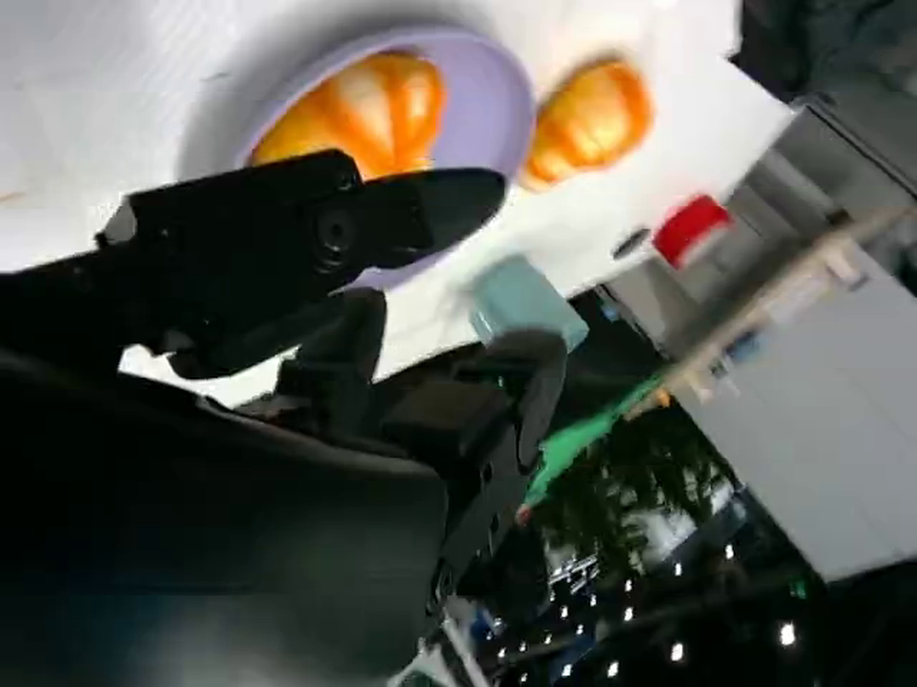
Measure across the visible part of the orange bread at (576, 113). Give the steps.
Real span ~ 6.1 cm
Opposite edges: (565, 80), (596, 169)
Span in pixels = sqrt((596 - 565)**2 + (169 - 80)**2) = 94 px
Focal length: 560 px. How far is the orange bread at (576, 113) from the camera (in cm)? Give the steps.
Distance = focal length * real span / span in pixels = 560 * 6.1 / 94 = 36.3 cm
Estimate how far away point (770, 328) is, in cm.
227.9
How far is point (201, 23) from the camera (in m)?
0.200
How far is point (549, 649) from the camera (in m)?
5.115
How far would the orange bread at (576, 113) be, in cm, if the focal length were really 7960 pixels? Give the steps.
Distance = focal length * real span / span in pixels = 7960 * 6.1 / 94 = 516.6 cm
